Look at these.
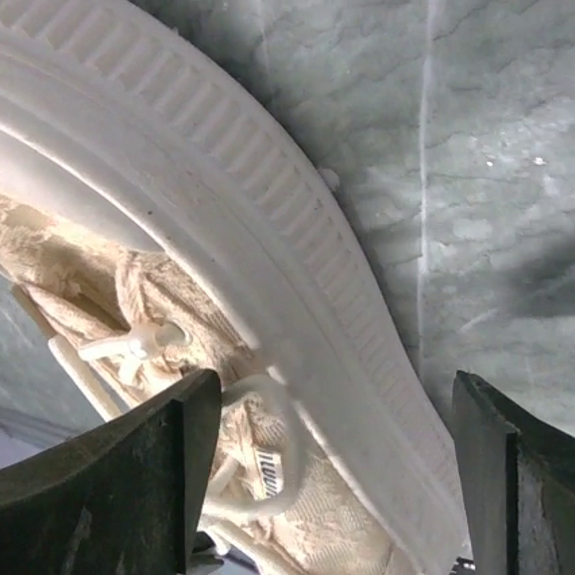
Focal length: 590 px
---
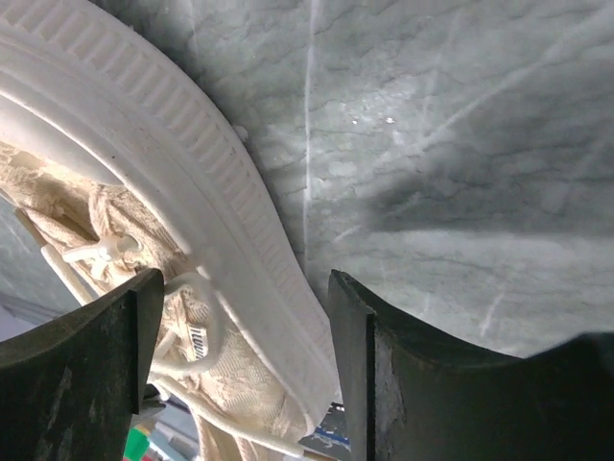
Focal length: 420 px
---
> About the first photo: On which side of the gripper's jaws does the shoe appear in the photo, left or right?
left
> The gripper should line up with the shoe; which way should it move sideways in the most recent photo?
left
